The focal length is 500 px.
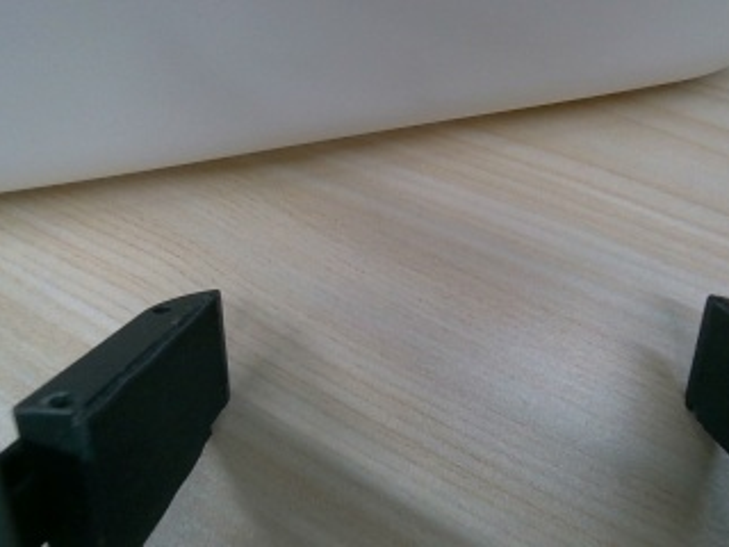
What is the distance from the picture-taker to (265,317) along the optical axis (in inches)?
4.81

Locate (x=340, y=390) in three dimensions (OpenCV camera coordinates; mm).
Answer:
(-5, 26, 111)

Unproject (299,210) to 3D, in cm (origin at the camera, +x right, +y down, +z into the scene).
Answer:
(-1.7, -1.7, 13.5)

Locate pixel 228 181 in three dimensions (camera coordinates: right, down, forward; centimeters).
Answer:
(-3.8, -2.6, 14.3)

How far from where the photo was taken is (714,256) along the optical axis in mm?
113

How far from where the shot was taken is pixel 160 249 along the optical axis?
136 millimetres

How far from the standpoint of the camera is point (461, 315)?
0.115 m

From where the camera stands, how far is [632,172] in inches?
5.00

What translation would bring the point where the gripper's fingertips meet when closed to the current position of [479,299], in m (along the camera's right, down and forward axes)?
(0.009, 0.000, 0.005)

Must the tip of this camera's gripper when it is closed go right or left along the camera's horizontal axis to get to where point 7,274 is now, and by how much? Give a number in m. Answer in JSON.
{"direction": "left", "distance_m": 0.112}

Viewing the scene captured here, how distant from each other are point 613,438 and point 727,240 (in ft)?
0.194

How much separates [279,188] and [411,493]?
0.279 ft

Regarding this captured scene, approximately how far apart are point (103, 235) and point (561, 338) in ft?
0.398

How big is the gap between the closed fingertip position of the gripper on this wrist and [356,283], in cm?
2.4

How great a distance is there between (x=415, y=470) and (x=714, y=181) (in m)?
0.107

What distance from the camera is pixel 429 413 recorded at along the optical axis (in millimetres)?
106

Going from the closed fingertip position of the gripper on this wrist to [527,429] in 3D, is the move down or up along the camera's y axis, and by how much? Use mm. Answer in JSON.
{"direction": "down", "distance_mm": 27}

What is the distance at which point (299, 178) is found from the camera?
140mm

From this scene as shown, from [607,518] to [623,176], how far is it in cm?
8.4

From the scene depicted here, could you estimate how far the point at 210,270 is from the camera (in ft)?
0.427

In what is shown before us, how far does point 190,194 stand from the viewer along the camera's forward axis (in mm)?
142
